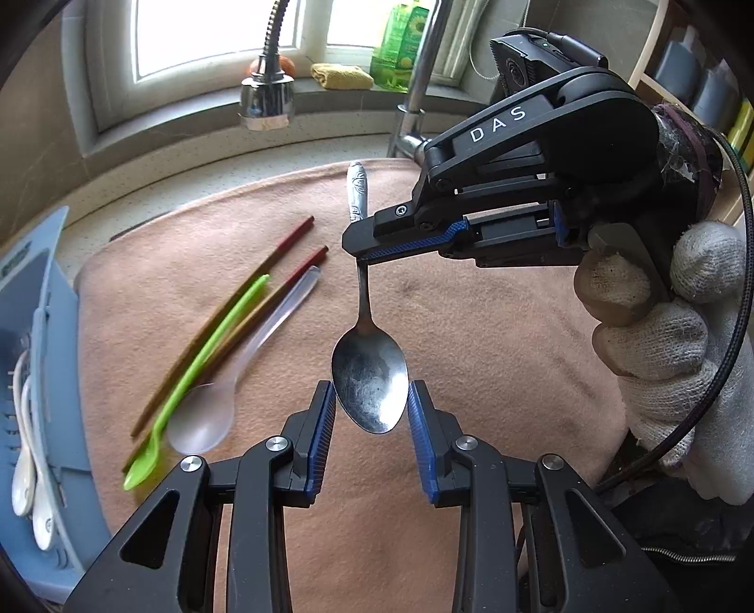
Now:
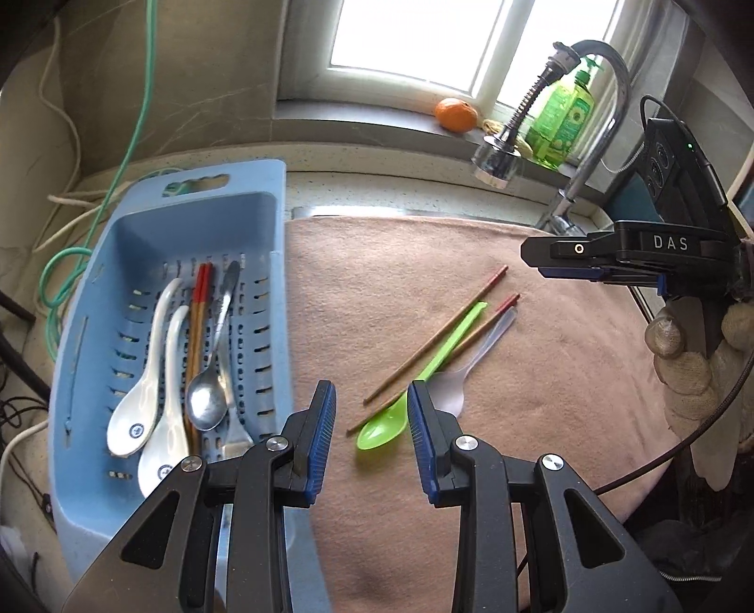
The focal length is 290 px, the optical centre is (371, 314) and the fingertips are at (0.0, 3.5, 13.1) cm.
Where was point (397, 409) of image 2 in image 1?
[152, 439]
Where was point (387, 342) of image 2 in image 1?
[149, 363]
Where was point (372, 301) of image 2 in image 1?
[137, 320]
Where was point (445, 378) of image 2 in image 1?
[212, 391]
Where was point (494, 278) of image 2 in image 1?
[288, 237]
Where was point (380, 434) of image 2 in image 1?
[135, 471]
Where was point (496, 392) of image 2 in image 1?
[285, 394]
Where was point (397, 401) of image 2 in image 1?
[151, 431]
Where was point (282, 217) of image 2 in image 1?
[50, 268]
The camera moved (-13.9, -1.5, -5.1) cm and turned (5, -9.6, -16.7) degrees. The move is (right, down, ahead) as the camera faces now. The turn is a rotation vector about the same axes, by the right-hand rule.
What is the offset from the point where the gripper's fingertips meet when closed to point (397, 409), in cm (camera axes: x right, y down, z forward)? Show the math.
Same point in image 1: (152, 439)
Lens distortion: too large to triangulate
Depth by eye ≈ 18.3 cm
Right of the camera ≈ 1.7 cm
Down from the camera ≈ 6.2 cm
From the fingertips = (right, down, depth) - fingertips = (1.7, 6.2, 18.3) - (0.0, 3.5, 13.1) = (1.7, 2.7, 5.2) cm
Would closing now pinch that exact spot? no
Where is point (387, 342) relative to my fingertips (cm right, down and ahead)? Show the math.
Same point in image 1: (149, 363)
Lens distortion: too large to triangulate
Depth by eye ≈ 22.1 cm
Right of the camera = (x - centre x) × depth / focal length = (387 - 371) × 22.1 / 290 = 1.2 cm
Down from the camera = (y - centre y) × depth / focal length = (342 - 314) × 22.1 / 290 = 2.1 cm
From the fingertips = (right, down, depth) - fingertips = (1.2, 2.1, 22.1) - (0.0, 3.5, 13.1) = (1.2, -1.4, 9.0) cm
Would closing now pinch that exact spot? no
